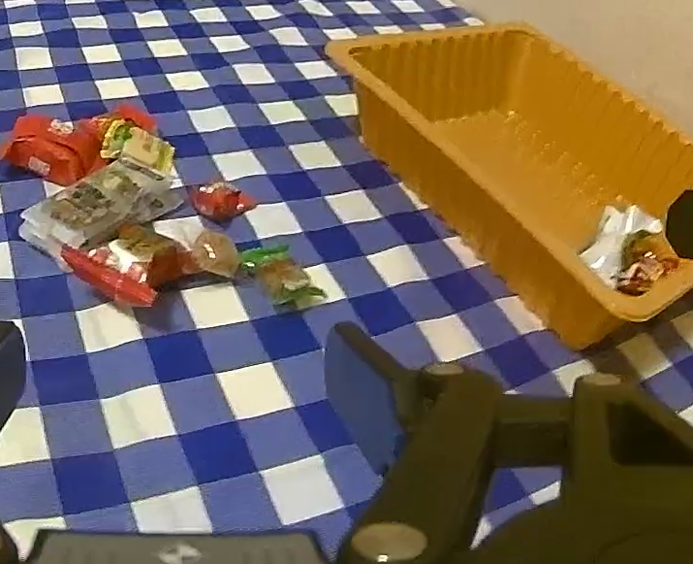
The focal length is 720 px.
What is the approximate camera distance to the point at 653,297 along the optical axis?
336 millimetres

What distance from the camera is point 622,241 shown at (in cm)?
42.7

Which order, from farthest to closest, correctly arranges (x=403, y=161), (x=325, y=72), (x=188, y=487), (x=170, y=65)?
(x=325, y=72) > (x=170, y=65) > (x=403, y=161) > (x=188, y=487)

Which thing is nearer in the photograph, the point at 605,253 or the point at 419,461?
the point at 419,461

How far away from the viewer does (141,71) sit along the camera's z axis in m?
0.518

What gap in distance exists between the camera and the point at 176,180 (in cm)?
42.9

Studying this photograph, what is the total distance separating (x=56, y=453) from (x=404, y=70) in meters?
0.352

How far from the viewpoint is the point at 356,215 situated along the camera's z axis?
17.33 inches

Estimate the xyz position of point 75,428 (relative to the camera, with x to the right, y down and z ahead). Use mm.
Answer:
(-114, 66, 293)

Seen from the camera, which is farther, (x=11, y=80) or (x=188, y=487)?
(x=11, y=80)

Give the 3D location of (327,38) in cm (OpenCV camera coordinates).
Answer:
(-1.3, -21.4, 61.7)

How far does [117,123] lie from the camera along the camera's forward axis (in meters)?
0.425

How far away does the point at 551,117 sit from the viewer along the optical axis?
0.555 meters

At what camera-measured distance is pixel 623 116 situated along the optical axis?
1.661 feet

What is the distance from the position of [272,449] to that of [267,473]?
12 mm

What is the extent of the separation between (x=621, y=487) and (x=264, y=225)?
1.161ft

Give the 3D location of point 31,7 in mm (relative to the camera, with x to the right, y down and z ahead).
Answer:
(-274, -240, 559)

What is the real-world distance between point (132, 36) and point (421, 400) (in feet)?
1.745

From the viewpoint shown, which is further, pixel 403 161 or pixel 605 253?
pixel 403 161

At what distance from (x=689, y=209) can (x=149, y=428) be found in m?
0.228

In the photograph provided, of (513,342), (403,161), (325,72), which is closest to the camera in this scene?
(513,342)

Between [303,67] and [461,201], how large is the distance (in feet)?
0.721

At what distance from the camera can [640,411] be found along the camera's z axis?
93mm
